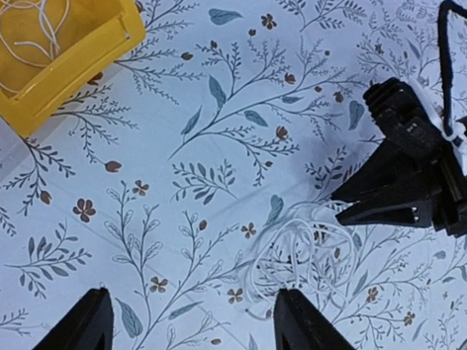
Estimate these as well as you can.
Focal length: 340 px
Prompt: how far to strafe and how far to raise or lower to aim at the yellow bin at (102, 28)
[centimetres] No need to be exact.
Response: Left: 6cm and up: 6cm

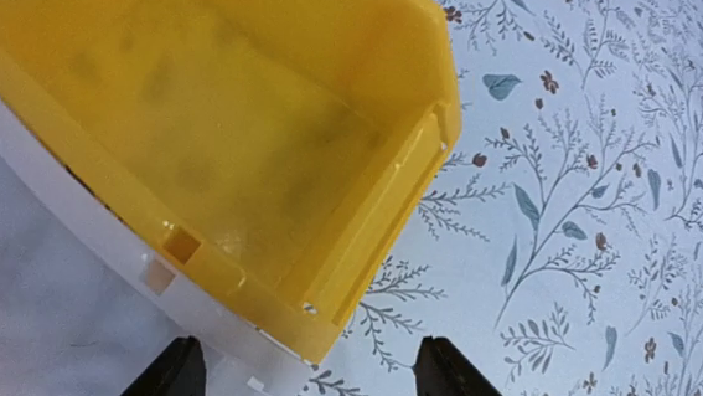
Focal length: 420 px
Prompt: how far to strafe and how far to raise or lower to aim at the yellow plastic open-topped bin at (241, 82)
[centimetres] No need to be exact.
Response: Left: 3cm and up: 3cm

